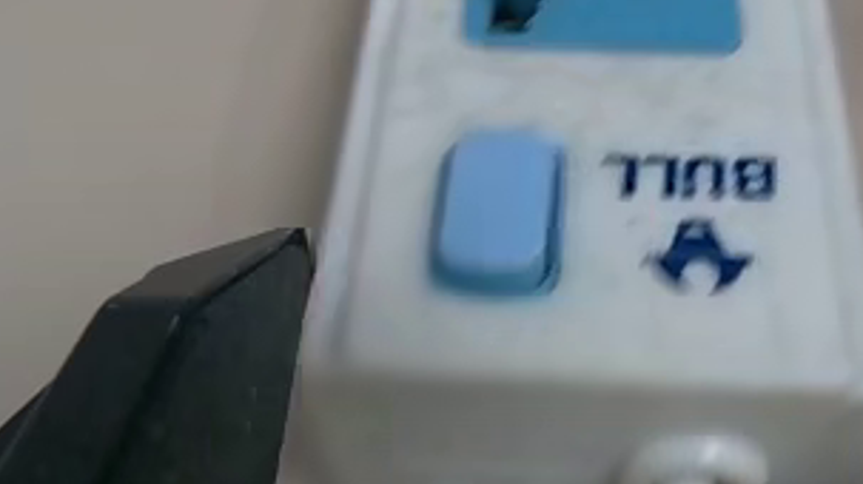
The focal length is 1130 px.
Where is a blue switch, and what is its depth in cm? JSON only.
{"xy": [497, 237], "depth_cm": 11.2}
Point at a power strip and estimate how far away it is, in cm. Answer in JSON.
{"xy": [596, 237], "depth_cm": 11.7}
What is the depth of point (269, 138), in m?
0.170
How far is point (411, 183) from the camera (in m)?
0.120
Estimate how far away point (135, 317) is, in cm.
7.5
